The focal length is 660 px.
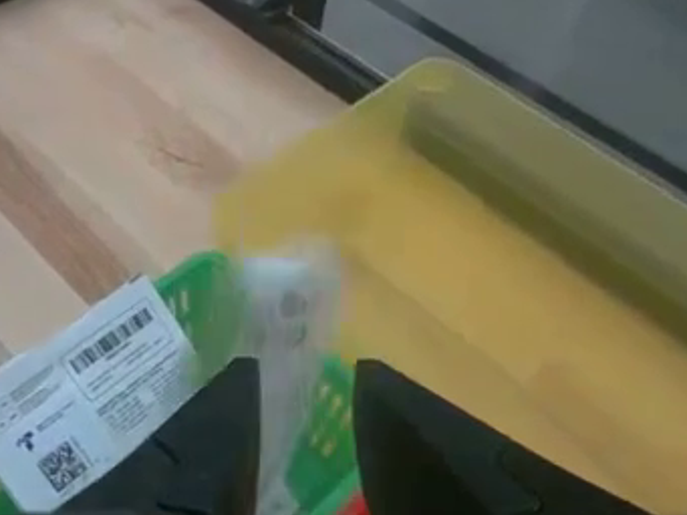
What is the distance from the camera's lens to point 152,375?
0.790 ft

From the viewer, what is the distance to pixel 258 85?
0.455 m

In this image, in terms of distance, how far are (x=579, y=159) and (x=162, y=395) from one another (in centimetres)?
25.3

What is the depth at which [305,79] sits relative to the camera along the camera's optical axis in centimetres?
46.8

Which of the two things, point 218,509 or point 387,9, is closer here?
point 218,509

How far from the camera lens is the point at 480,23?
181.3 cm

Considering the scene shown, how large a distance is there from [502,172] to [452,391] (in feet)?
0.448

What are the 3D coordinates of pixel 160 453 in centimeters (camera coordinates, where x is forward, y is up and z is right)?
(6.8, -2.1, -2.0)

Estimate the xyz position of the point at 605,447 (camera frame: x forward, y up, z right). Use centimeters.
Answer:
(33.4, -9.2, 12.4)

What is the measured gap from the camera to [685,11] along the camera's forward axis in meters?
2.033

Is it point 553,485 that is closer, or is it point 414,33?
point 553,485

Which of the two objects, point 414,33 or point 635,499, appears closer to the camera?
point 635,499

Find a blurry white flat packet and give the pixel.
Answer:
(281, 338)

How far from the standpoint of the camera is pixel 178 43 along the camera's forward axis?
1.536ft

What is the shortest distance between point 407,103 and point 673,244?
0.521ft

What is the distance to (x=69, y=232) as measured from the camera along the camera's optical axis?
345mm

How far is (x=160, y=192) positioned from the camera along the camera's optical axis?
37.7 centimetres

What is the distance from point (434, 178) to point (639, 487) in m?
0.198
